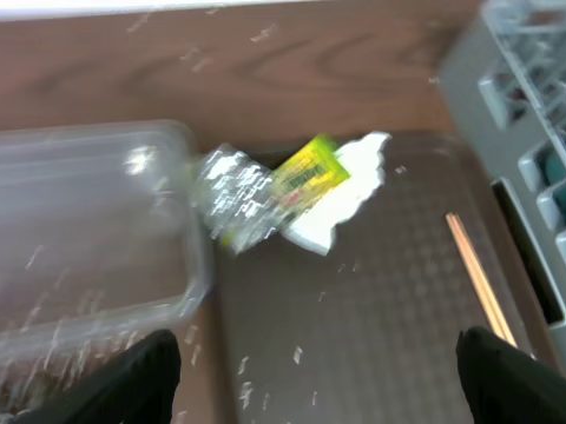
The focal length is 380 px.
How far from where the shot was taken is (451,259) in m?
0.359

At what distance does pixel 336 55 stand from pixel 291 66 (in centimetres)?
5.9

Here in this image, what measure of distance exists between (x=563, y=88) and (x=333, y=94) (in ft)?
0.755

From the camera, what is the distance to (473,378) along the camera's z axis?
84 mm

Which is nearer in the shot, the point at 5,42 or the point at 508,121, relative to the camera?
the point at 508,121

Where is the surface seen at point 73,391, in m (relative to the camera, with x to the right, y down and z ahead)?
(-0.035, 0.030, 0.067)

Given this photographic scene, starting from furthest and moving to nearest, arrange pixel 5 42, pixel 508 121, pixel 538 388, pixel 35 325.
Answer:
pixel 5 42
pixel 508 121
pixel 35 325
pixel 538 388

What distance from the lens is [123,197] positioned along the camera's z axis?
34.2cm

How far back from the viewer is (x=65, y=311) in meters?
0.315

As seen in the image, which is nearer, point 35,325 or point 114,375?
point 114,375

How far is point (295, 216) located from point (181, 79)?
19.6 cm

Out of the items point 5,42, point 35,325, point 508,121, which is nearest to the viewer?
point 35,325

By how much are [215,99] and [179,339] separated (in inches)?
9.43

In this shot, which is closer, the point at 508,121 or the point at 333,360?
the point at 333,360

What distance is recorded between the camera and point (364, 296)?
13.32 inches

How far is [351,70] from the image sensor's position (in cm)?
44.3

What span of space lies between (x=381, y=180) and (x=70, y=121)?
306 mm

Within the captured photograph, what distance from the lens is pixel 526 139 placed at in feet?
1.099

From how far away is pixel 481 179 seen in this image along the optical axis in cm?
38.9

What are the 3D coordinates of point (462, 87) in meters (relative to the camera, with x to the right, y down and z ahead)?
(0.201, -0.139, 0.408)

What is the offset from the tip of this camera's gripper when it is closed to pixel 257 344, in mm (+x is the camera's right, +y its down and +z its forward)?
(-28, 75, 221)

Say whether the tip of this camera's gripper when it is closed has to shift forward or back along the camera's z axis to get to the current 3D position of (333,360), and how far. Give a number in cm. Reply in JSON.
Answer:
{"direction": "forward", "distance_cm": 22.1}

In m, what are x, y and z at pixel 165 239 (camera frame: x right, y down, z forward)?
(-0.100, 0.024, 0.343)

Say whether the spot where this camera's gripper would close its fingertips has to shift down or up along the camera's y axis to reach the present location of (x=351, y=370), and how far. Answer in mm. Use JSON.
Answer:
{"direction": "down", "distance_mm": 98}

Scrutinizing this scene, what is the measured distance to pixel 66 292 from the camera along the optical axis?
0.320 m

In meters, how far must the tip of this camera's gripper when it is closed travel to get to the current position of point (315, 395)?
0.239

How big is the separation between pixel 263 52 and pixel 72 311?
1.054 feet
